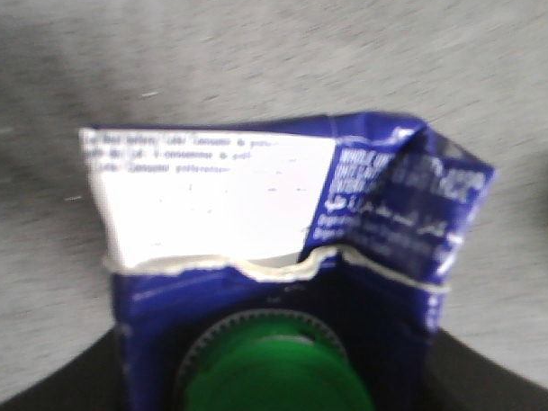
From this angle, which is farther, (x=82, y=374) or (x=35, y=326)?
(x=35, y=326)

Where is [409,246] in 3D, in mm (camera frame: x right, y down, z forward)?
(23, 7, 74)

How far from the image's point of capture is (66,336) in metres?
0.252

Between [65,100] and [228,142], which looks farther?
[65,100]

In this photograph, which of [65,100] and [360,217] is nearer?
[360,217]

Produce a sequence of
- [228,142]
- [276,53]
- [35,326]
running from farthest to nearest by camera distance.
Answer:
[276,53]
[35,326]
[228,142]

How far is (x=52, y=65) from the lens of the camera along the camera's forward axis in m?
0.271

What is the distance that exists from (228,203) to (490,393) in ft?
0.158

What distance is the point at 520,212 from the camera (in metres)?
0.326

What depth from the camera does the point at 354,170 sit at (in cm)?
7.5

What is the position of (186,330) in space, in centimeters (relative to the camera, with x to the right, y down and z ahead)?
(-1.5, 2.1, 7.8)

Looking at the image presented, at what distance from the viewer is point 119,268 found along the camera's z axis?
67 millimetres

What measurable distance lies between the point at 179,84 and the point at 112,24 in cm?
5.6

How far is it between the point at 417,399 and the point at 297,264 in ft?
0.100

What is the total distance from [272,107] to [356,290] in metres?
0.233

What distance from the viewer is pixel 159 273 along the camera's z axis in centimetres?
6.9

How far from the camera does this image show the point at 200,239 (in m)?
0.071

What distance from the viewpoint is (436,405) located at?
0.071m

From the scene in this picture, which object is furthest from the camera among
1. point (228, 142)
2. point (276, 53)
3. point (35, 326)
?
point (276, 53)

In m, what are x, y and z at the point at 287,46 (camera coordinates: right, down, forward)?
(0.010, -0.113, 0.309)

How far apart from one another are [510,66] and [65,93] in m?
0.325

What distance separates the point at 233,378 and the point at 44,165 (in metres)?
0.236

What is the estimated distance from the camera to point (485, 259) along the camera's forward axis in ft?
1.034
